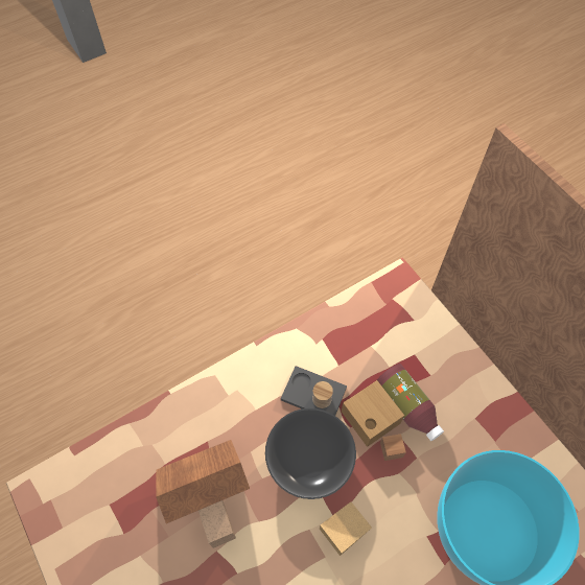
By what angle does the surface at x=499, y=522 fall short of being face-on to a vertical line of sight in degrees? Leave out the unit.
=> 0
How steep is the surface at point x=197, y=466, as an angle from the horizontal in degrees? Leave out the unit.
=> 56
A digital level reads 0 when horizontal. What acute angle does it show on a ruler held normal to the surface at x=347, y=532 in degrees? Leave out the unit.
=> 61
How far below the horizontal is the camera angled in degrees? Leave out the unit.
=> 61
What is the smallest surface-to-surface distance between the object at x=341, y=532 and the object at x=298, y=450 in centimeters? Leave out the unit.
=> 4
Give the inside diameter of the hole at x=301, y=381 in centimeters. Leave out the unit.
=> 4
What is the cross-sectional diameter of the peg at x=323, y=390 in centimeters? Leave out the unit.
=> 4
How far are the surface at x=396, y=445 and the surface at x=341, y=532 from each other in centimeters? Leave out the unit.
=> 18
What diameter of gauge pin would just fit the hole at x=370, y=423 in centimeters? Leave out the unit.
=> 2
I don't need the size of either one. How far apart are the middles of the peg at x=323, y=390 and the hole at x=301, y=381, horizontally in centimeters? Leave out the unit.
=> 5
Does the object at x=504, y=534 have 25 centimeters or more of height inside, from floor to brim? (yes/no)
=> No.
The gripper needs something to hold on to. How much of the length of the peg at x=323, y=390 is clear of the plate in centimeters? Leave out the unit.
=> 4
